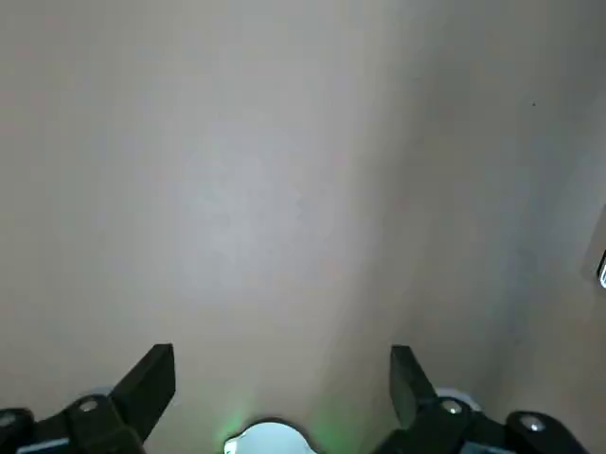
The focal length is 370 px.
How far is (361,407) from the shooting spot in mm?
683

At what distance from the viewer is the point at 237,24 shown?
1.723 feet

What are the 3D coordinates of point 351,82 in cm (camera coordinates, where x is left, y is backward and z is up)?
(-7.0, -54.1, 22.1)

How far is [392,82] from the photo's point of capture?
1.768 ft

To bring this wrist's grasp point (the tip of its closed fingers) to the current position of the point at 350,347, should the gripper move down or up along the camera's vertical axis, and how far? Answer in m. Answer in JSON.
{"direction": "down", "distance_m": 0.155}

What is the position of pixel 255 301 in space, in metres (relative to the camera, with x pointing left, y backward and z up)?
(0.085, -0.634, -0.119)

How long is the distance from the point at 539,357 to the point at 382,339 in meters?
0.282

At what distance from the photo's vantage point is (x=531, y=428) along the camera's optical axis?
0.283 ft

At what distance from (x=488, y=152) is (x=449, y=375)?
1.301 feet

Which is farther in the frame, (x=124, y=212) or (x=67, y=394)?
(x=67, y=394)

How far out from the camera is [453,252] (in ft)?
1.976

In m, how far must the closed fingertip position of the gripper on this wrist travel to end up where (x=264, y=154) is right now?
0.452

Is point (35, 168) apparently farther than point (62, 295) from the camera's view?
No

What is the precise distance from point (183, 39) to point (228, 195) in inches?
9.33

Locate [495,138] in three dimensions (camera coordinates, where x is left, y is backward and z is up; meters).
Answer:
(-0.290, -0.555, 0.143)

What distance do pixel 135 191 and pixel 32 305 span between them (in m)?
0.295

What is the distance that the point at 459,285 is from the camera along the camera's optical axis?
2.023 feet

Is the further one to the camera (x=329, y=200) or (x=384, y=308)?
(x=384, y=308)

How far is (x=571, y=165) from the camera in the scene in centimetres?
56.2

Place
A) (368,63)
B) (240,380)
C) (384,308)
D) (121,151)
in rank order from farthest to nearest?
1. (240,380)
2. (384,308)
3. (121,151)
4. (368,63)

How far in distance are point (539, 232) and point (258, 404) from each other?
0.577 m

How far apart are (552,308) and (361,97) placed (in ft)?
1.577

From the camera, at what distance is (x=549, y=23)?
0.513 metres

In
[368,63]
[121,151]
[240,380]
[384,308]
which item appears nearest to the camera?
[368,63]

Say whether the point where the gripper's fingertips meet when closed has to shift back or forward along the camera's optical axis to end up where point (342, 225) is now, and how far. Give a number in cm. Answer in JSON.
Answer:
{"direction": "forward", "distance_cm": 44.0}

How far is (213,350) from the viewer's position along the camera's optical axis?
0.662 m

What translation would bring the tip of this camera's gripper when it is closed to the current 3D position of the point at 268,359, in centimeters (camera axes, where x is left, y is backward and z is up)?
(5.7, -50.7, -18.1)
